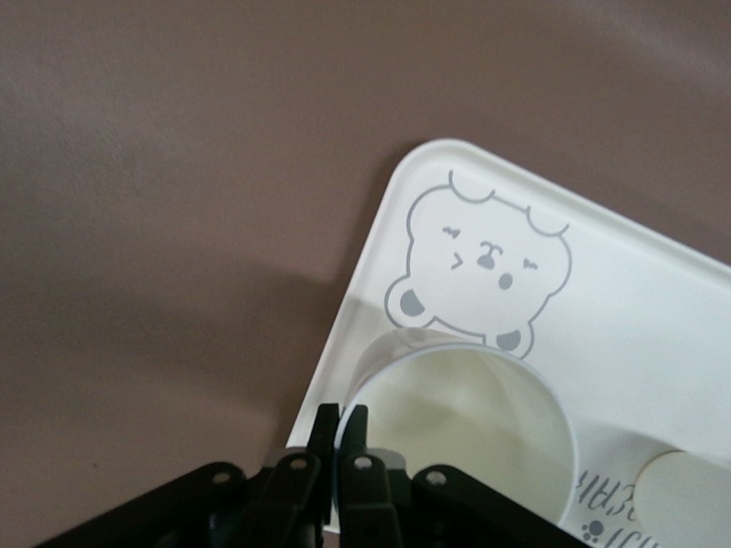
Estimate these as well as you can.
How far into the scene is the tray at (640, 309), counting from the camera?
26.9cm
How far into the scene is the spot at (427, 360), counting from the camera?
21.9cm
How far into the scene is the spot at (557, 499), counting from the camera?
15.3cm
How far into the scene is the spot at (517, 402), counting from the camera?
18.1cm
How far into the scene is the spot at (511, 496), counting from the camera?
17.1cm
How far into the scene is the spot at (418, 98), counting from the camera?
23.5cm
